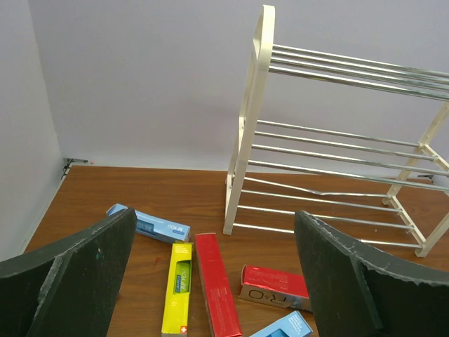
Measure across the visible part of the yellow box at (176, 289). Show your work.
Real span: about 3.7 cm
Edges: (167, 289), (189, 290)
Span in the image = sqrt((189 - 167)^2 + (290 - 289)^2) = 22 px
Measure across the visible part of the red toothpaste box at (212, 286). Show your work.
Real span: about 4.1 cm
Edges: (203, 289), (228, 283)
Span in the image = sqrt((228 - 203)^2 + (289 - 283)^2) = 26 px
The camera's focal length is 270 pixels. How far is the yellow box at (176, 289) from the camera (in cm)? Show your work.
Distance = focal length * real span / span in the image = 270 * 3.7 / 22 = 45.4 cm
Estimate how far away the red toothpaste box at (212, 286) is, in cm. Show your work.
Distance = focal length * real span / span in the image = 270 * 4.1 / 26 = 42.6 cm
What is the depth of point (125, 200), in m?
0.625
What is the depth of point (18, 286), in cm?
6.5
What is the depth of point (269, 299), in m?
0.459
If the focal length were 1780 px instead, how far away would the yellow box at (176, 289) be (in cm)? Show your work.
Distance = focal length * real span / span in the image = 1780 * 3.7 / 22 = 299.4 cm
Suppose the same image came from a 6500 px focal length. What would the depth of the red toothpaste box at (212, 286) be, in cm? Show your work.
Distance = focal length * real span / span in the image = 6500 * 4.1 / 26 = 1025.0 cm
